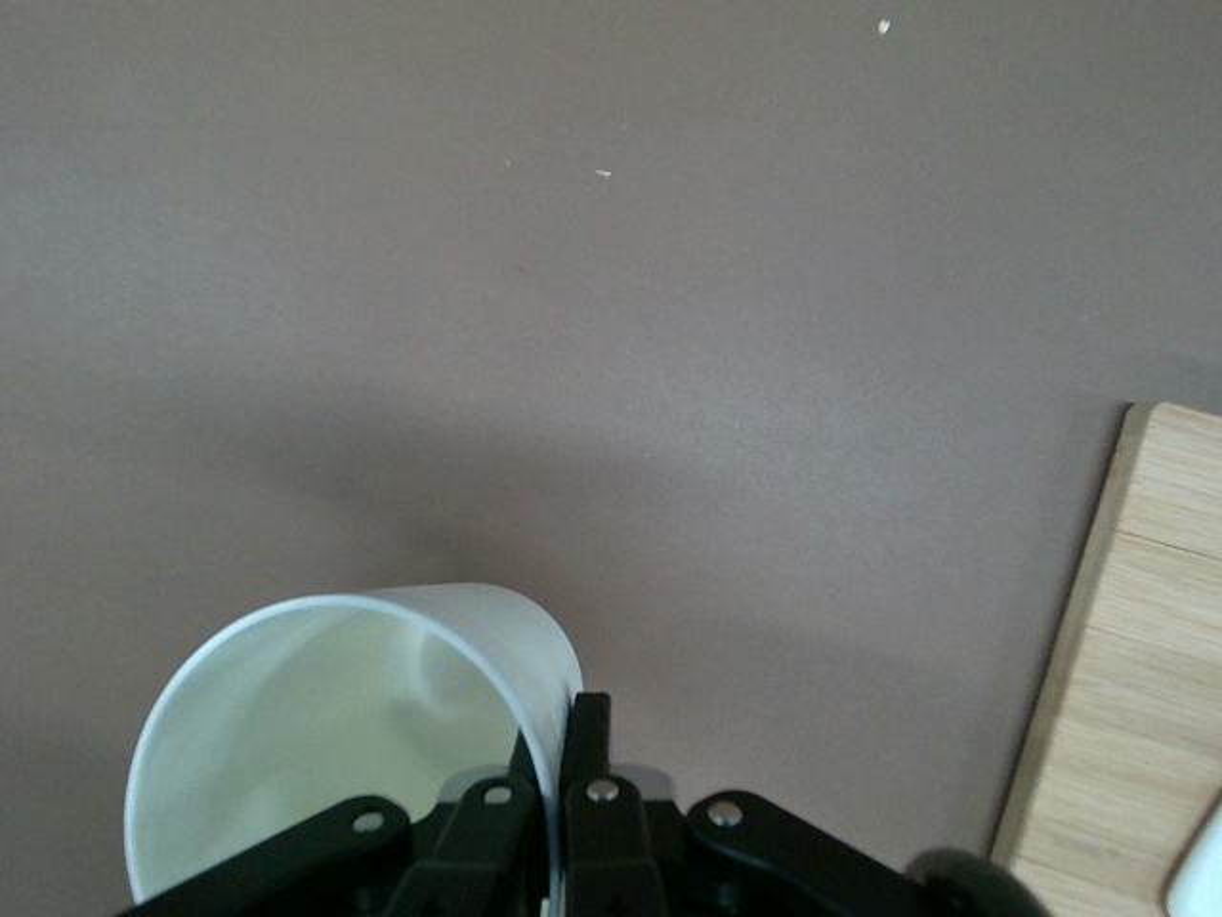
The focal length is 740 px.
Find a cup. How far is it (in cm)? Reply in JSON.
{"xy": [329, 698], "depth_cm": 17.3}
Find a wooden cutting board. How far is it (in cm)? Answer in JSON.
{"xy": [1117, 778], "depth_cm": 27.6}
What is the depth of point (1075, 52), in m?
0.29
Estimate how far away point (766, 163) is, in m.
0.29
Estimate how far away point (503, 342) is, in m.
0.30
